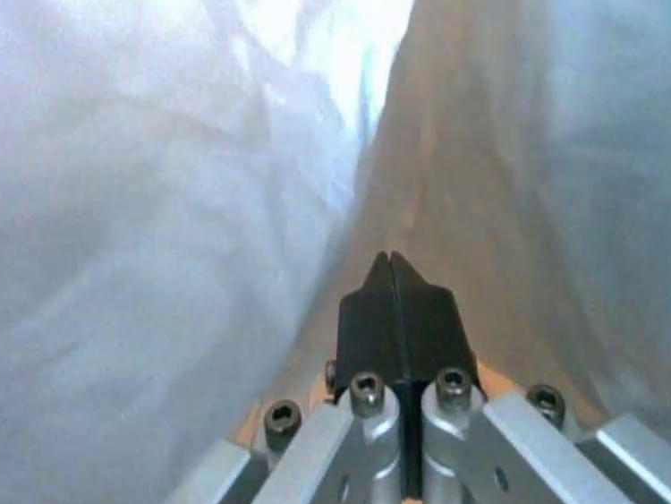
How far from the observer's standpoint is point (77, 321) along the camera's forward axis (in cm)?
22.5

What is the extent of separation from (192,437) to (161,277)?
0.070 metres

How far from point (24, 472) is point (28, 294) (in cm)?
6.3

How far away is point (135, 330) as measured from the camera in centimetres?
24.0

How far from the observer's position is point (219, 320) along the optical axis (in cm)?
25.3

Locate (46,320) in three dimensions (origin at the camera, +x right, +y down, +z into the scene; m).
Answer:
(-0.139, 0.025, 0.216)

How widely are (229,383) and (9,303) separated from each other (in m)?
0.109

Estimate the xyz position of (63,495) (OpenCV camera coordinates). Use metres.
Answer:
(-0.132, 0.088, 0.219)

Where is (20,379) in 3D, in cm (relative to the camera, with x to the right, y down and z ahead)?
(-14.7, 4.4, 21.0)

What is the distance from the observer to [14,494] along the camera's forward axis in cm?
21.0

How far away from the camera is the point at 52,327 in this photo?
0.713ft

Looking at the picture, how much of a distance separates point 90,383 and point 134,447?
0.034 m

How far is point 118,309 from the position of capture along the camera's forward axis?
23.6cm

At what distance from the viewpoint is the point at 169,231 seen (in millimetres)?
244

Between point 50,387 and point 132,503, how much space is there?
0.200 ft

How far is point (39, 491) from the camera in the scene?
214mm

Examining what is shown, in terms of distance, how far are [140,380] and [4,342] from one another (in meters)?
0.061

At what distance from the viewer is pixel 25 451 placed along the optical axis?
0.212 metres
